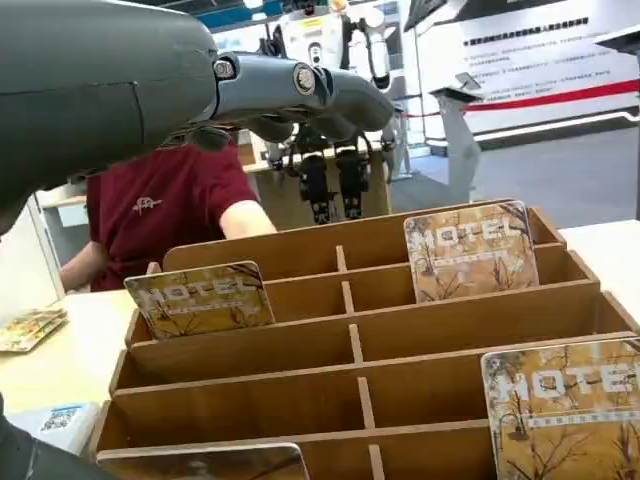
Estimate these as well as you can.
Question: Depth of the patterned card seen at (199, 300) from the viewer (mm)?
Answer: 164 millimetres

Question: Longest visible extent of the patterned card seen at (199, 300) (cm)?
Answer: 5.1 centimetres

